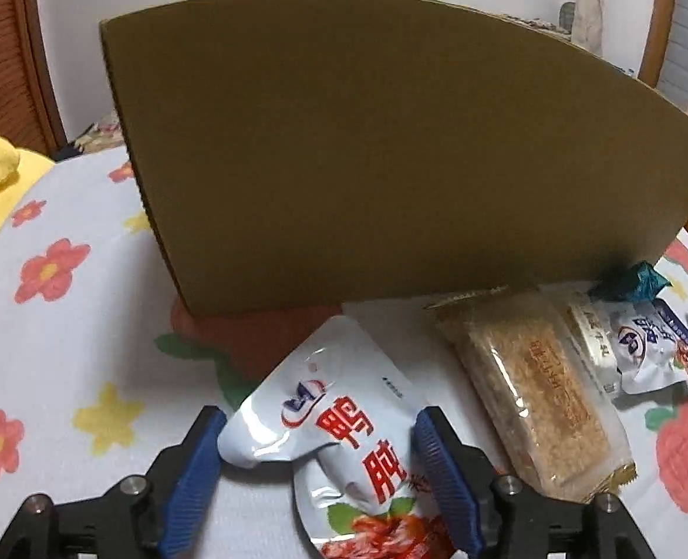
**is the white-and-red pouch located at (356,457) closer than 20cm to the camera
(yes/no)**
Yes.

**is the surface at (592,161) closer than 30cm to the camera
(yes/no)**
Yes.

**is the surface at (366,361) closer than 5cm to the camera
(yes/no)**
No.

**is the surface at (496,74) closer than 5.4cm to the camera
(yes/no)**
No.

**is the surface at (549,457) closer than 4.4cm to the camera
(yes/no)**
No.

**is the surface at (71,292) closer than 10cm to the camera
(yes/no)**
No.

